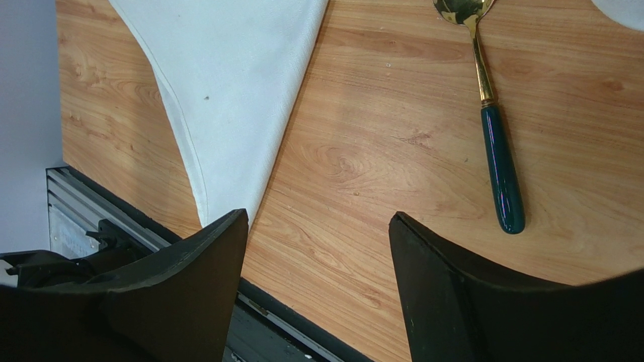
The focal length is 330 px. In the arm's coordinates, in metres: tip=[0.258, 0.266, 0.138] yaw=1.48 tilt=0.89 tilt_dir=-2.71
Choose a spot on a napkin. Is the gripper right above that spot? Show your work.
Napkin: at (229, 48)
Where the gripper would land: (402, 182)
Offset right in the picture: about -0.176 m
Offset up in the picture: about 0.124 m
Picture right, in the arm's axes = (cos(yaw), sin(yaw)) = (cos(1.48), sin(1.48)) = (0.091, 0.996)
Picture up, in the arm's axes = (-sin(yaw), cos(yaw)) = (-0.996, 0.091)
Move = offset right * picture right + offset up * picture up = -0.176 * (0.091, 0.996) + 0.124 * (-0.996, 0.091) = (-0.140, -0.164) m
Goal = tip + move = (0.258, 0.266) + (-0.140, -0.164) = (0.118, 0.102) m
Distance to move = sqrt((-0.140)^2 + (-0.164)^2) = 0.216 m
Lined up (within 0.02 m)? 0.216 >= 0.02, so no
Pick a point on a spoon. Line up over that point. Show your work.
Spoon: at (464, 15)
Where the gripper would land: (402, 182)
Offset right in the picture: about 0.041 m
Offset up in the picture: about 0.113 m
Picture right, in the arm's axes = (cos(yaw), sin(yaw)) = (cos(1.48), sin(1.48)) = (0.091, 0.996)
Picture up, in the arm's axes = (-sin(yaw), cos(yaw)) = (-0.996, 0.091)
Move = offset right * picture right + offset up * picture up = 0.041 * (0.091, 0.996) + 0.113 * (-0.996, 0.091) = (-0.109, 0.051) m
Goal = tip + move = (0.258, 0.266) + (-0.109, 0.051) = (0.149, 0.317) m
Distance to move = sqrt((-0.109)^2 + 0.051^2) = 0.120 m
Already lined up (within 0.02 m)? 0.120 >= 0.02, so no
